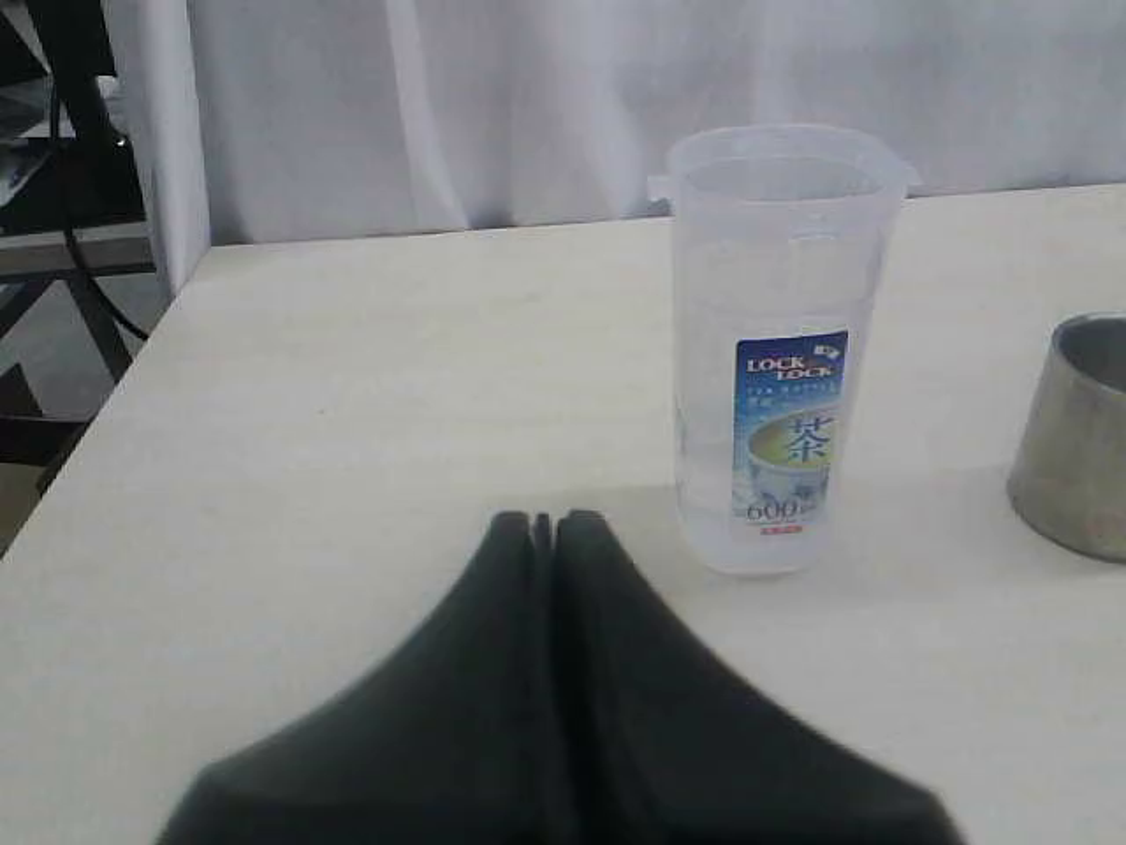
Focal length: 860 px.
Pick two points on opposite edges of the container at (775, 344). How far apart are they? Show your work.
Real size ≈ 17.9 cm
Opposite edges: (791, 125), (791, 571)
Size in the image = 571 - 125 = 446 px
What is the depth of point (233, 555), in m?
0.391
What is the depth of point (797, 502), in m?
0.339
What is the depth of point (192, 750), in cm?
31.0
